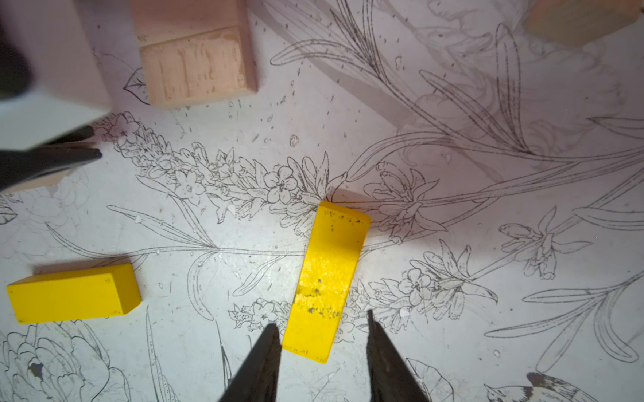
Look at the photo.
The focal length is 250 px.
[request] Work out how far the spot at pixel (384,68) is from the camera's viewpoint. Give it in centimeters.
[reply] 13.3cm
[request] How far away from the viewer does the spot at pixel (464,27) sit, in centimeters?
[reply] 12.5cm
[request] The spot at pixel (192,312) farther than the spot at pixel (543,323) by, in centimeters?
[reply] 3.2cm
